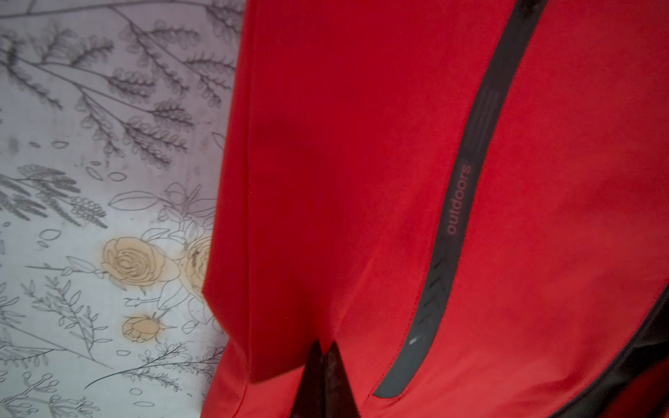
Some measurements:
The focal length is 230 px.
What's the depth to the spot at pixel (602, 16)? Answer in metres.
Close to 0.084 m.

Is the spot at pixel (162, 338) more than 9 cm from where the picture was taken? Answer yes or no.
Yes.

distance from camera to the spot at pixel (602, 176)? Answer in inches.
About 4.1 in.

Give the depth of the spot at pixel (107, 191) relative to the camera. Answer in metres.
Close to 0.103 m.

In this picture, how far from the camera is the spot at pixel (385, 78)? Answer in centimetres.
The spot at pixel (385, 78) sits about 8.3 cm away.

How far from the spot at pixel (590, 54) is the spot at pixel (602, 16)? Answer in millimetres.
Best guess: 11 mm.

